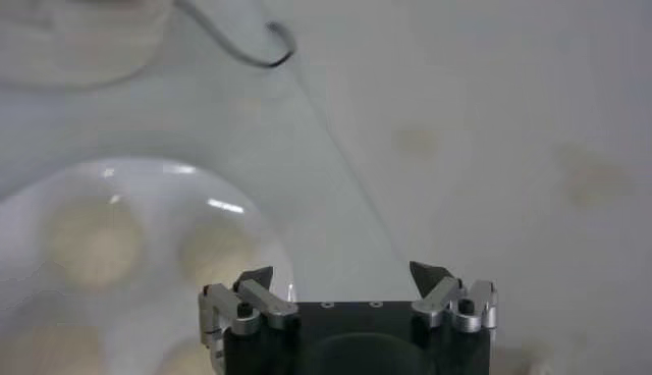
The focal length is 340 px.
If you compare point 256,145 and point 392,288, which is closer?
point 256,145

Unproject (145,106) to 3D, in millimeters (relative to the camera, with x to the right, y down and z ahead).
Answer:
(-229, -109, 417)

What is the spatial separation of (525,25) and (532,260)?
1.000 ft

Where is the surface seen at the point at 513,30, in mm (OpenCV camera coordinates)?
(217, -191, 389)

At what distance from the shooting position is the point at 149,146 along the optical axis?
40.2cm

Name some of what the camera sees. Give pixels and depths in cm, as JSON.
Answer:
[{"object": "plate", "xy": [143, 177], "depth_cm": 36.4}]

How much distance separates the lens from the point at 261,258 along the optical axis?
0.422 meters

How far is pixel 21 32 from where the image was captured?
11.11 inches

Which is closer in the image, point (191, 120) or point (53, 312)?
point (53, 312)

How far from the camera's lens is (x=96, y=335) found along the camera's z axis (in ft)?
0.996

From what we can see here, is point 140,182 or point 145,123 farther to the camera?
point 145,123

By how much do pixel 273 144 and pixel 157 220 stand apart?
214 millimetres

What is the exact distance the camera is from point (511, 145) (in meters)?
0.434

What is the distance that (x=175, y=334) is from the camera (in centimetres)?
34.5

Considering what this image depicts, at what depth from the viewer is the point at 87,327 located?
301 mm

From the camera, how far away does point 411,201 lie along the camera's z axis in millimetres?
560

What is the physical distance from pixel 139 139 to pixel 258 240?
18.7 centimetres

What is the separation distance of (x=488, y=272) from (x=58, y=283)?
0.538 meters
